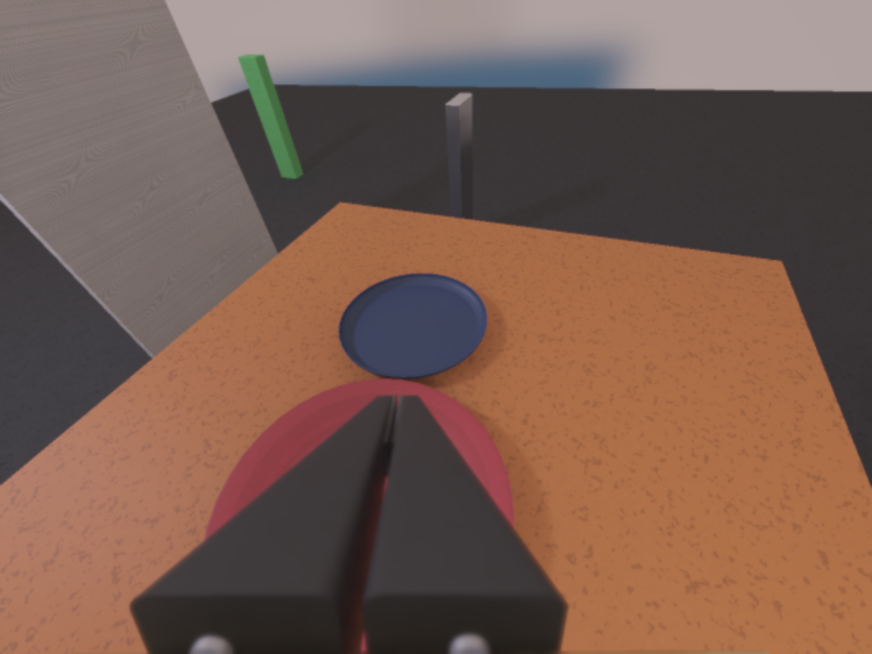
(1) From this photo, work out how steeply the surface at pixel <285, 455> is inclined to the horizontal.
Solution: 17°
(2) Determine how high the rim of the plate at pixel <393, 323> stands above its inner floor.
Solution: 1.1 cm
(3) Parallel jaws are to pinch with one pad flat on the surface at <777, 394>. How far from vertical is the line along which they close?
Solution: 0°
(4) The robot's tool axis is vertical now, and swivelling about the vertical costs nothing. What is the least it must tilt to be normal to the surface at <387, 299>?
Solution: 1°
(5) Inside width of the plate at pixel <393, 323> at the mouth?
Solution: 16.0 cm
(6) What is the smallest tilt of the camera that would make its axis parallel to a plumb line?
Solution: 45°
